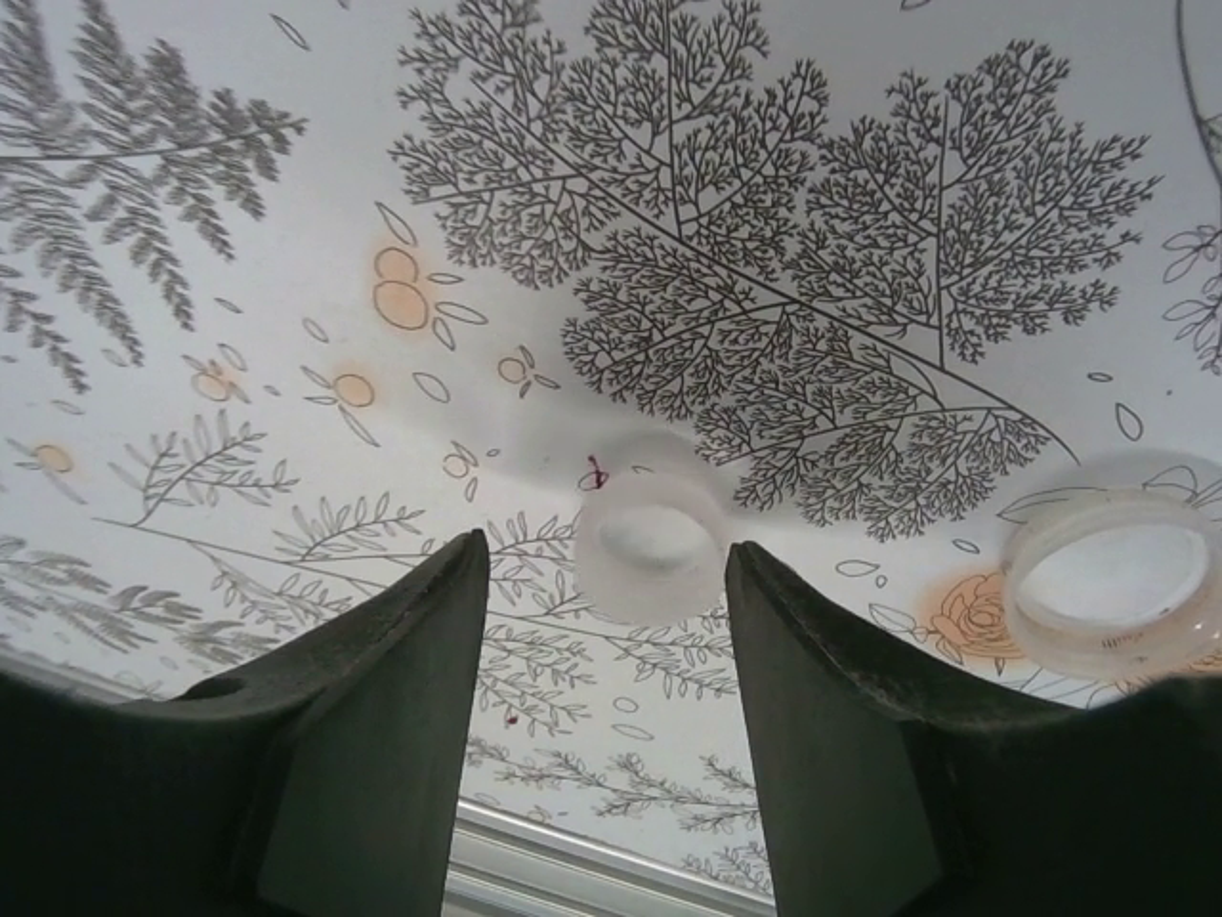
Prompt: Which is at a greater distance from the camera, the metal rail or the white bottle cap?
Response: The metal rail.

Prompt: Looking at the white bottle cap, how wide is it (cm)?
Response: 3.3 centimetres.

